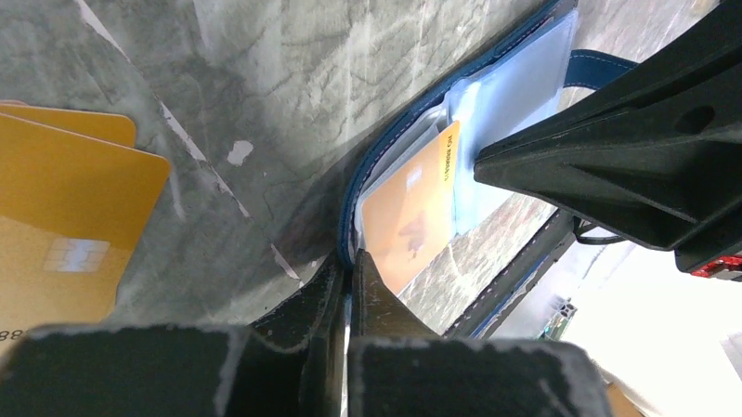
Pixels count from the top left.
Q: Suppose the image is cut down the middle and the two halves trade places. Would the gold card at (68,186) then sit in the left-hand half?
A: No.
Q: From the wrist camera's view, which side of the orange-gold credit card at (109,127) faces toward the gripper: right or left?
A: Right.
